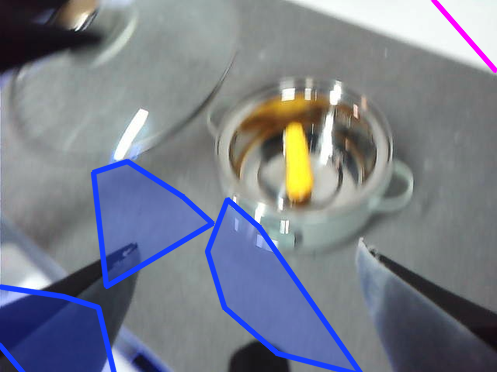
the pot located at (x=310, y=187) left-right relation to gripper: right
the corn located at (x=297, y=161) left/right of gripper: right
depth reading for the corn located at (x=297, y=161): 538 millimetres
